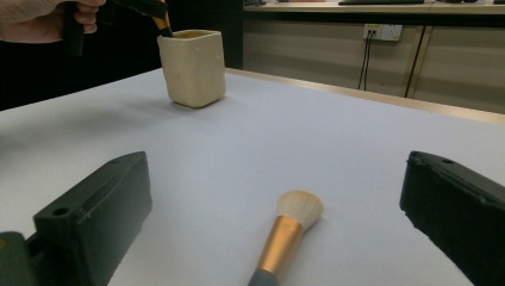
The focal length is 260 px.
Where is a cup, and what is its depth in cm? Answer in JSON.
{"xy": [192, 56], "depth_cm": 37.8}
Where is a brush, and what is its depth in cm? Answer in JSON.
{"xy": [300, 207], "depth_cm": 20.0}
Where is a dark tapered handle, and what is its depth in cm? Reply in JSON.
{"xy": [73, 28], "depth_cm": 34.5}
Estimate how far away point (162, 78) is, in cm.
58.9
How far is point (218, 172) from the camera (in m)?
0.275
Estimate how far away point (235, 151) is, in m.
0.307
